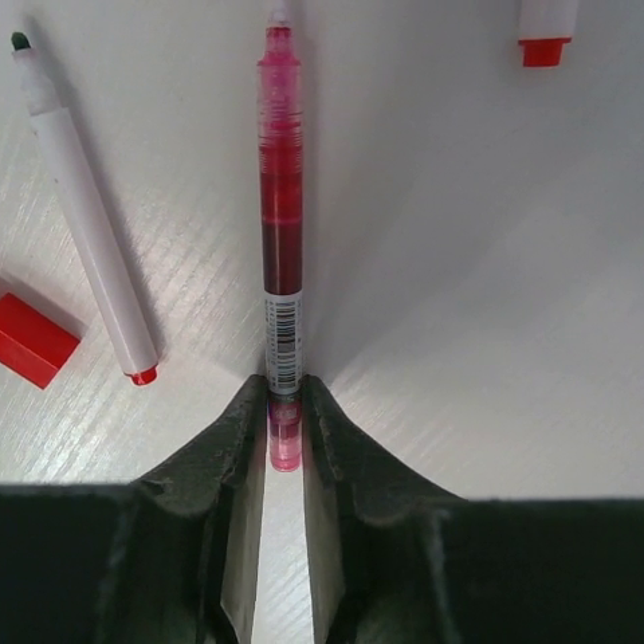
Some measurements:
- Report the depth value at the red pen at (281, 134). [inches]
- 4.3 in
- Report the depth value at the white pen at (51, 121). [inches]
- 4.4 in
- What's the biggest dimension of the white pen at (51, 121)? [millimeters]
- 85 mm
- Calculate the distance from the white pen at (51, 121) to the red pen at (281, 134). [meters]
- 0.049 m
